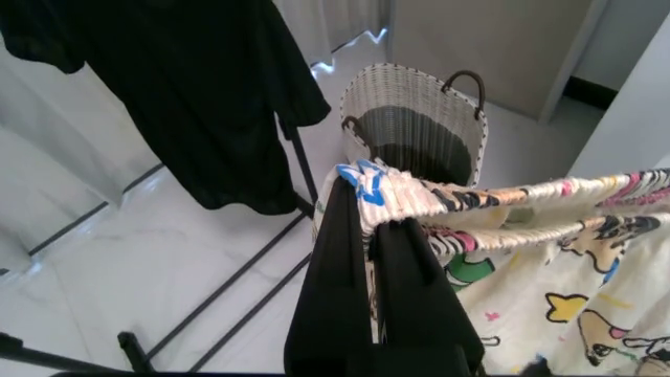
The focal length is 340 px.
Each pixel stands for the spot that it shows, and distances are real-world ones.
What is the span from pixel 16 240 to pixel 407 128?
1430mm

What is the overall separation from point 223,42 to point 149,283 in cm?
99.5

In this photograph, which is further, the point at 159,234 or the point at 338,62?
the point at 338,62

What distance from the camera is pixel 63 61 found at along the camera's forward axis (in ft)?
1.846

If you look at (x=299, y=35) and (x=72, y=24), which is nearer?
(x=72, y=24)

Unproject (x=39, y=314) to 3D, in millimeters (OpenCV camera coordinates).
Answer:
(-1010, 426, 1167)

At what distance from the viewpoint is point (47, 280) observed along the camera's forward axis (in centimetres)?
124.1

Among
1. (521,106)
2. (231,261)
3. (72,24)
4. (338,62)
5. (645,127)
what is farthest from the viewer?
(338,62)

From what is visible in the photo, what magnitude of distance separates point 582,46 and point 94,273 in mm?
1893

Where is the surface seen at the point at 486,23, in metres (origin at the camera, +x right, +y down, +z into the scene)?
(0.592, -0.646, 1.311)

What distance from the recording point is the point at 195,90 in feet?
1.917

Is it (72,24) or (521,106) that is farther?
(521,106)

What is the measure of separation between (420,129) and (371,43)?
3.211 feet

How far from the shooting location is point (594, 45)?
1219 millimetres

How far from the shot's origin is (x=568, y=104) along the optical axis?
4.619 feet

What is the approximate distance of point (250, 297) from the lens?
1.110 metres

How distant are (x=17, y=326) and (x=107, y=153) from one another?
2.132 feet

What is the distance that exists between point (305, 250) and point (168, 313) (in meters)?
0.491

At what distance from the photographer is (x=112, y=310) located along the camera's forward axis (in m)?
1.146

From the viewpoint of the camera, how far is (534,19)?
1.182m

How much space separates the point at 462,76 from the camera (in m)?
1.506

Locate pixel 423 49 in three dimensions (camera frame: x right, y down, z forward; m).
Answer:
(0.421, -0.656, 1.586)

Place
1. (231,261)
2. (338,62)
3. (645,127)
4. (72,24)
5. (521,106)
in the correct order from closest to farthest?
(72,24)
(645,127)
(231,261)
(521,106)
(338,62)
